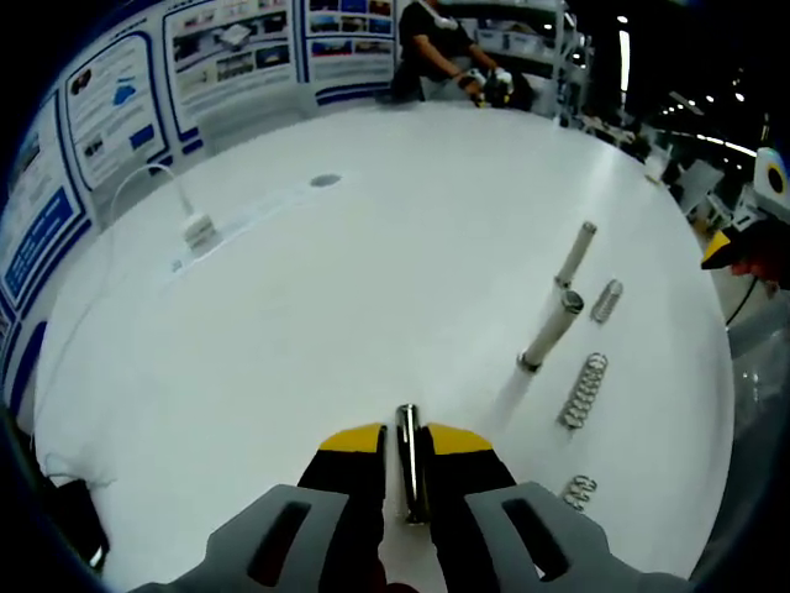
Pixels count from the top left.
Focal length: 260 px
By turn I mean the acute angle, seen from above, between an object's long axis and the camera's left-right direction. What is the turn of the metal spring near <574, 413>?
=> 49°
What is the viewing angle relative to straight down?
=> 41°
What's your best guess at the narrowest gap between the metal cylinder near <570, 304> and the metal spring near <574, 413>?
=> 2.5 centimetres
